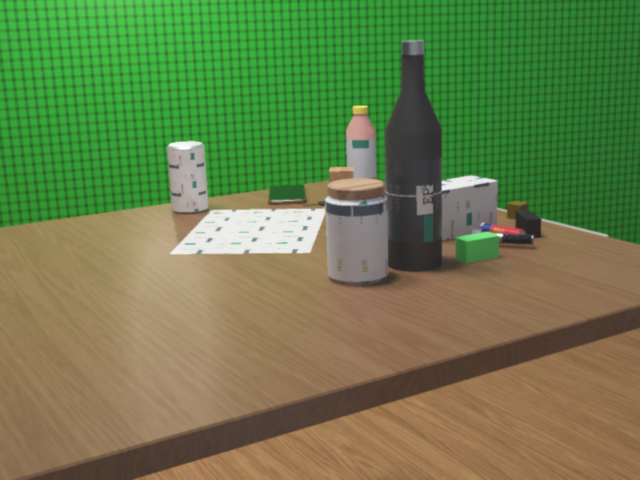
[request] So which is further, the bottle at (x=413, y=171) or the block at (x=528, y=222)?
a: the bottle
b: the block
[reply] b
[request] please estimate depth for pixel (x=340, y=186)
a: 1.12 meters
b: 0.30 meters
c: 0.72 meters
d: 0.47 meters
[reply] a
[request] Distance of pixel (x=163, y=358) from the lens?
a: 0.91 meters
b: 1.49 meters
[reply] a
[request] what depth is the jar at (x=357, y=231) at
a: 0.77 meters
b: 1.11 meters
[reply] b
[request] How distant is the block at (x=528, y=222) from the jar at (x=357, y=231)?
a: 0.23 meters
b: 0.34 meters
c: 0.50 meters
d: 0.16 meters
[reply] b
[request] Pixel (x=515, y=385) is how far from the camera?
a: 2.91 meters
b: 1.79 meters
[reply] a
